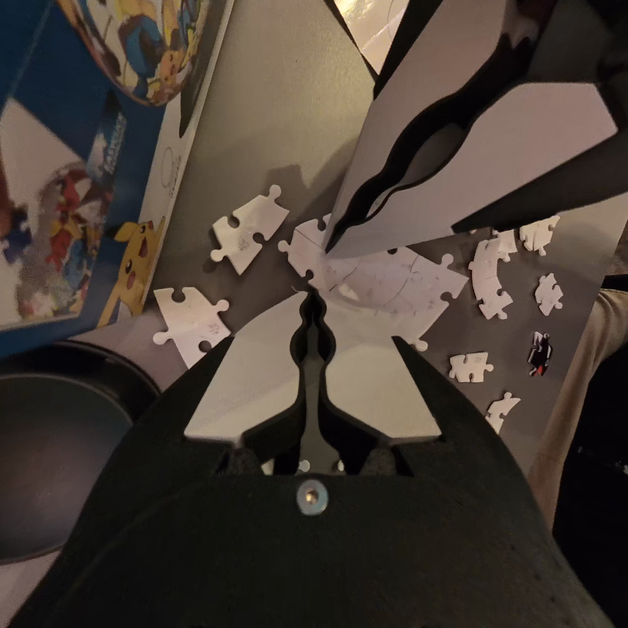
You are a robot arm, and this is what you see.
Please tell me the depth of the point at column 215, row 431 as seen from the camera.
Somewhere near 64 mm.
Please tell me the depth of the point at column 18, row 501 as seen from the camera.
Somewhere near 95 mm.
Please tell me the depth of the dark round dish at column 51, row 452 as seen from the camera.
Somewhere near 97 mm.
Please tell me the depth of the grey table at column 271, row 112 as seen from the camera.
Somewhere near 126 mm.
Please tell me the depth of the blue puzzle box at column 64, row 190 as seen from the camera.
Somewhere near 44 mm.
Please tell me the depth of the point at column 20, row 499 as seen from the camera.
Somewhere near 95 mm.
